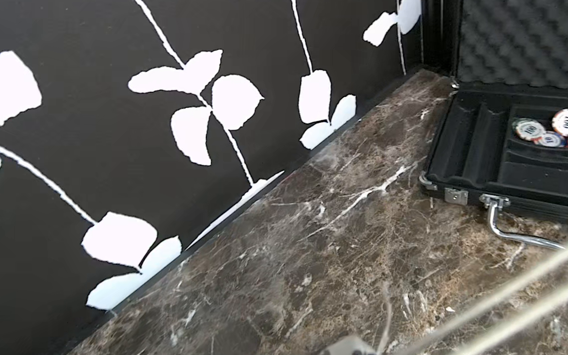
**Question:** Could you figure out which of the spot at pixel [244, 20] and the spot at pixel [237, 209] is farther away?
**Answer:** The spot at pixel [237, 209].

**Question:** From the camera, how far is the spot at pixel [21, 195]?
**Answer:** Approx. 43.2 cm.

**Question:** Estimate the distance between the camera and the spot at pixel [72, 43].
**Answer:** Approx. 39.7 cm.

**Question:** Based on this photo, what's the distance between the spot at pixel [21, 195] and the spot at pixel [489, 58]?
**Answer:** Approx. 64.7 cm.

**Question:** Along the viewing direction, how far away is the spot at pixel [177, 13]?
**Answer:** Approx. 43.5 cm.

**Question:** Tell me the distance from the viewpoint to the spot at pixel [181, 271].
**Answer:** Approx. 52.2 cm.

